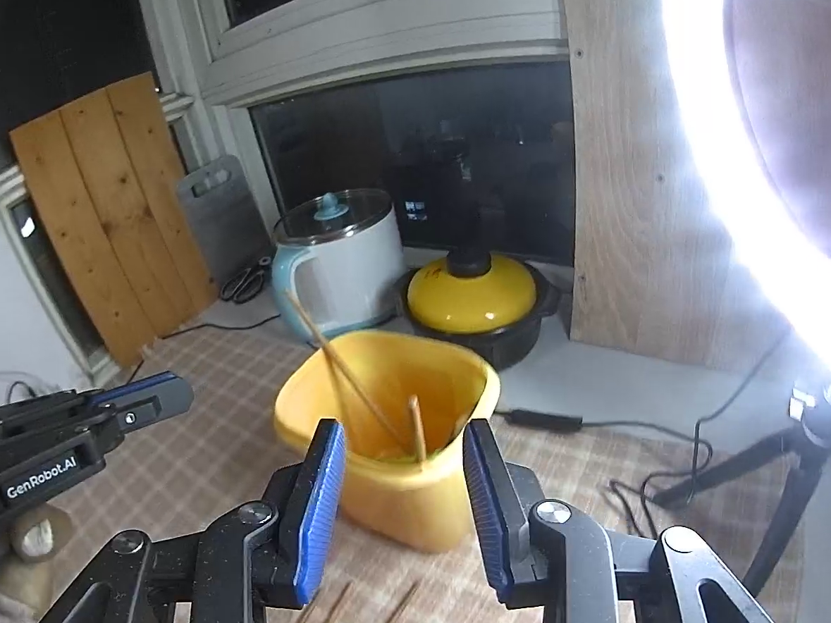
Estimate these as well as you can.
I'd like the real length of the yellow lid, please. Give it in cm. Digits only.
14.2
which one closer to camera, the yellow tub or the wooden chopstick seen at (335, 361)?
yellow tub
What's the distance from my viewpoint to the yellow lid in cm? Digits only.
44.8
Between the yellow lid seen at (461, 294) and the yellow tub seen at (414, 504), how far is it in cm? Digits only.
24.4
